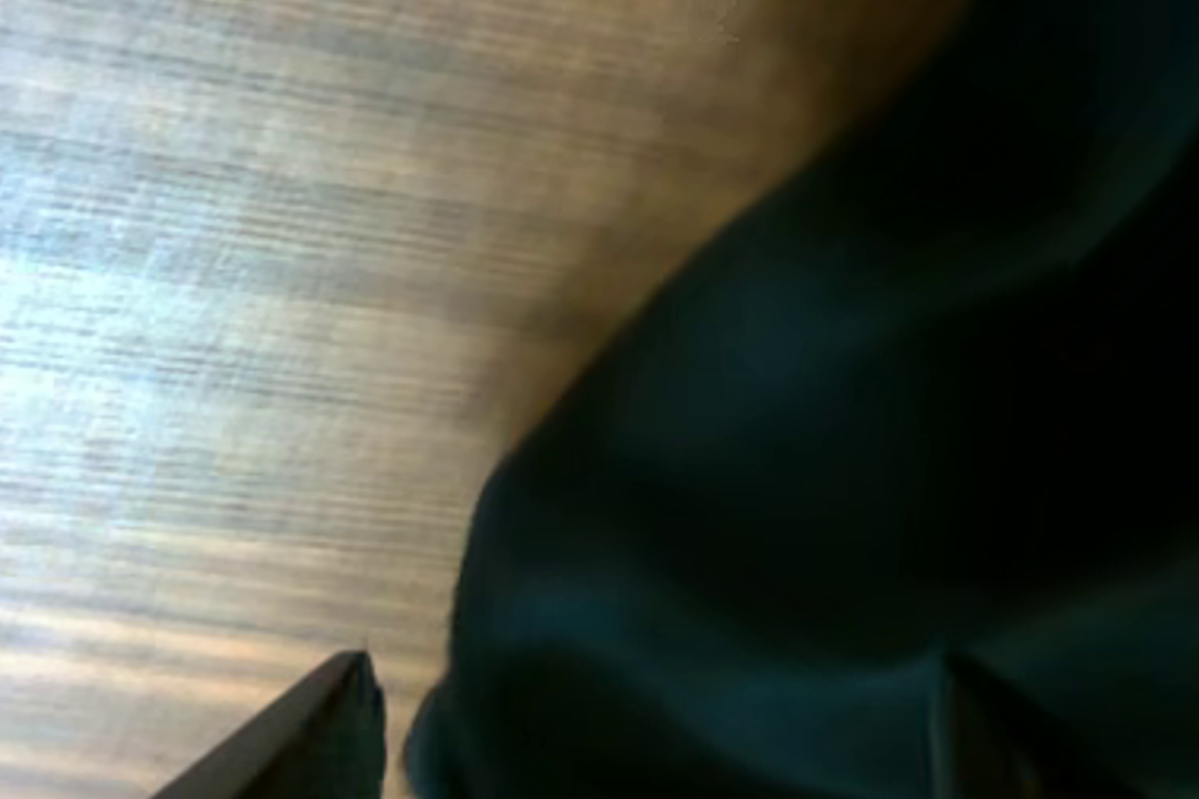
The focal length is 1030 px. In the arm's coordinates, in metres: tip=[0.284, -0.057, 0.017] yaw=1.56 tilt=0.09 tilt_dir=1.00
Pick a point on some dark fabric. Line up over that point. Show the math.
Dark fabric: pixel (1153, 394)
Where the gripper would land: (642, 550)
Error right in the image: about 0.056 m
Error up in the image: about 0.016 m
Image right, in the arm's axes = (cos(yaw), sin(yaw)) = (cos(1.56), sin(1.56)) = (0.011, 1.000)
Image up, in the arm's axes = (-sin(yaw), cos(yaw)) = (-1.000, 0.011)
Move = error right * image right + error up * image up = 0.056 * (0.011, 1.000) + 0.016 * (-1.000, 0.011) = (-0.015, 0.056) m
New position = tip + move = (0.284, -0.057) + (-0.015, 0.056) = (0.269, -0.001) m
Length of the move = sqrt((-0.015)^2 + 0.056^2) = 0.058 m
Lined up already (within 0.02 m)? 0.058 >= 0.02, so no
